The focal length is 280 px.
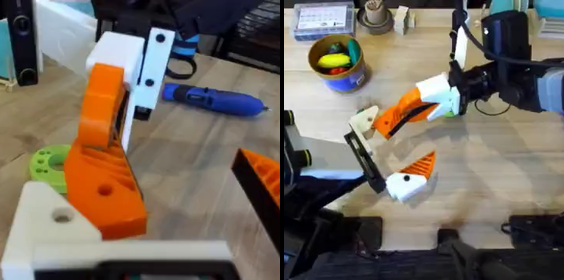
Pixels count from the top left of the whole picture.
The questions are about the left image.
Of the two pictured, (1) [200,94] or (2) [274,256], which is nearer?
(2) [274,256]

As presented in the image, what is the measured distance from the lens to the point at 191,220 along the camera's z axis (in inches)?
14.78

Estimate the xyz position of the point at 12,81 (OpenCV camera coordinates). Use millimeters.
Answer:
(-271, -126, 576)

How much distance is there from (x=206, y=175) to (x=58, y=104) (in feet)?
1.020

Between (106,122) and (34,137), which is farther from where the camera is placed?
(34,137)

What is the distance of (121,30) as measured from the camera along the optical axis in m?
0.224

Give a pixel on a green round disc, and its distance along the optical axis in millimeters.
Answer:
(50, 165), 392 millimeters

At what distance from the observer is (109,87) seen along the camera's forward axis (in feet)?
0.546

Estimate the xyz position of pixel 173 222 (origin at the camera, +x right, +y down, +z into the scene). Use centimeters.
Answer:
(4.1, 10.5, 36.6)

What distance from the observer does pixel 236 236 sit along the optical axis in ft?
1.204

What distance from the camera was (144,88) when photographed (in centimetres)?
25.0

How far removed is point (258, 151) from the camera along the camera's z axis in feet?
1.756

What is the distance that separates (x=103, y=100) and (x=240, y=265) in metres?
0.273

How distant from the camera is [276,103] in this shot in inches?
28.29

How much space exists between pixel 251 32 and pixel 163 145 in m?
1.403

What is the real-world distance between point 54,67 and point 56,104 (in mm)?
195

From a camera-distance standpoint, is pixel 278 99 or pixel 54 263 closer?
pixel 54 263

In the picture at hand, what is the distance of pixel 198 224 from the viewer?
0.372m
